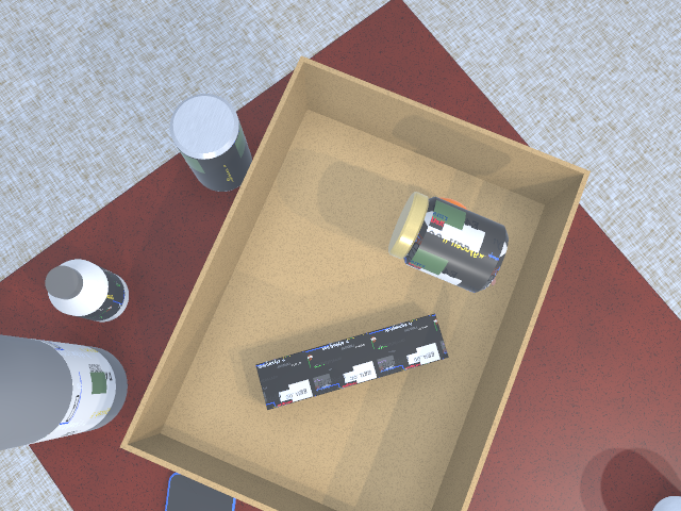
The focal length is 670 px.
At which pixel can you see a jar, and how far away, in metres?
(449, 242), 0.602 metres

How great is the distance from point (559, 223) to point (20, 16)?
4.342 ft

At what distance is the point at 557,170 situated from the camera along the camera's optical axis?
657 mm

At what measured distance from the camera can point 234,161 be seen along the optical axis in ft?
2.220

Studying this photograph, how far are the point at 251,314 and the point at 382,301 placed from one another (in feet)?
0.468

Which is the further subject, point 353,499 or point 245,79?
point 245,79

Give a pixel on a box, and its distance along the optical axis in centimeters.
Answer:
(351, 361), 68.4 centimeters

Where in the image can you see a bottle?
(86, 291)

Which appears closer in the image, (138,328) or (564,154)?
(138,328)

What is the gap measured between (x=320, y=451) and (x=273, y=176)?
11.78 inches

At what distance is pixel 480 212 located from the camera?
751mm

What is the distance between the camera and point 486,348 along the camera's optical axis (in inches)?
28.50

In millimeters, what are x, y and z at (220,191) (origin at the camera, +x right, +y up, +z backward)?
(-133, 72, -746)

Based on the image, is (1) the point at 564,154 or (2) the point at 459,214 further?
(1) the point at 564,154

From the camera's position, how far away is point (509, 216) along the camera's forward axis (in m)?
0.751

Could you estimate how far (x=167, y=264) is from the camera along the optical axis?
29.03 inches

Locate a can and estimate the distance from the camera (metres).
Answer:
(211, 141), 0.636 metres

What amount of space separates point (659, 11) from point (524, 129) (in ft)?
1.390

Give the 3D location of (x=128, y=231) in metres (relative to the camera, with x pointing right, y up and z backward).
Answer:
(-0.235, 0.027, -0.743)

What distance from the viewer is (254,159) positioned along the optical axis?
0.636 m

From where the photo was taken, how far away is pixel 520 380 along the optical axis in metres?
0.721
